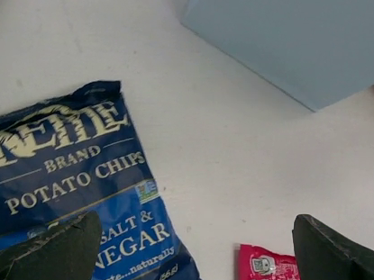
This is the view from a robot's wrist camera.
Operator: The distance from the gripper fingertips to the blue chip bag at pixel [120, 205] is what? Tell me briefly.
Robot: Roughly 133 mm.
